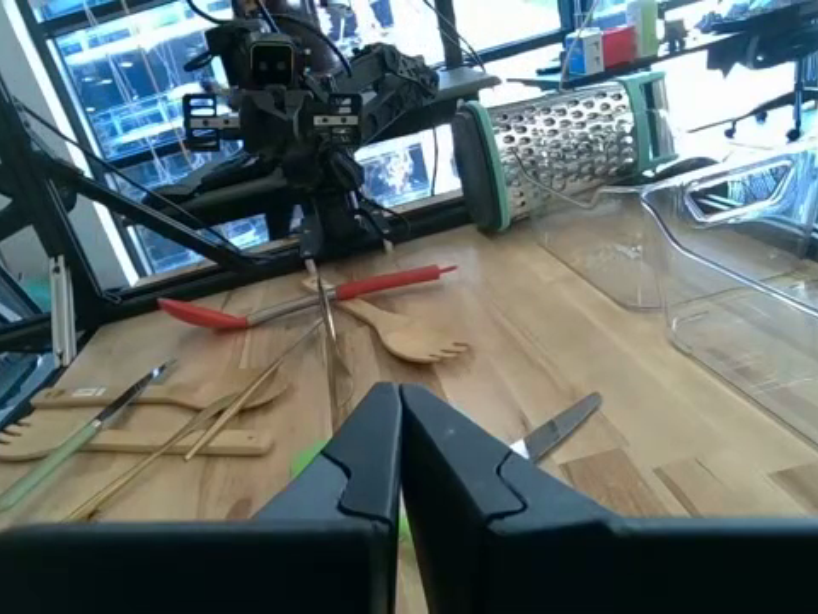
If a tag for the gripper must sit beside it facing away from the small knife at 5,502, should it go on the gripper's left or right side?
Right
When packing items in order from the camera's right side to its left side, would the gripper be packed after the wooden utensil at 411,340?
Yes
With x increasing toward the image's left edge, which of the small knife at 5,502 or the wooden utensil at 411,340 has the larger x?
The small knife
